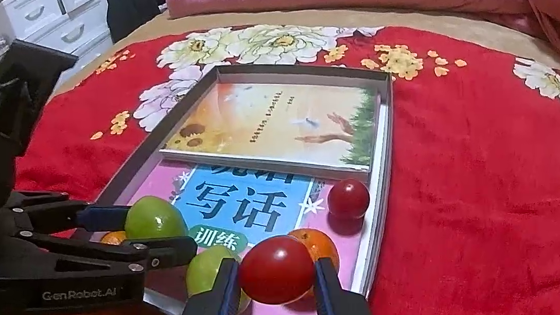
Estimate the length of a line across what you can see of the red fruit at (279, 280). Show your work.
Physical size ≈ 2.5 cm
Edges: (263, 241), (288, 302)
Size in pixels = √((288 − 263)² + (302 − 241)²) = 66 px
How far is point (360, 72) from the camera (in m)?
0.339
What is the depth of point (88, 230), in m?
0.190
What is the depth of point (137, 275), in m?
0.125
